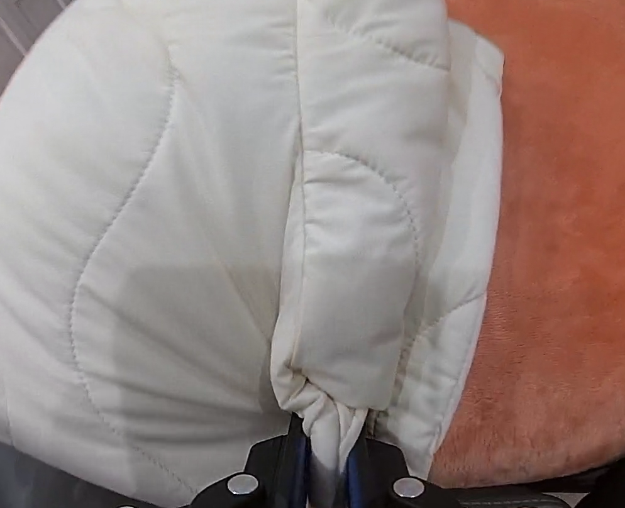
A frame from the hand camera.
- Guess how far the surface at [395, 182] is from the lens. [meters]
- About 0.101 m.
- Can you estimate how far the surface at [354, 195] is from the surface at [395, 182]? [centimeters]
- 1.2 cm or so.
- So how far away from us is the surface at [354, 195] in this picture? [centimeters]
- Depth: 9.9 cm.
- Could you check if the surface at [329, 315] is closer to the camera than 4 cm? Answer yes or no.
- no
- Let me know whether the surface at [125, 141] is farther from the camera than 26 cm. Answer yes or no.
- no
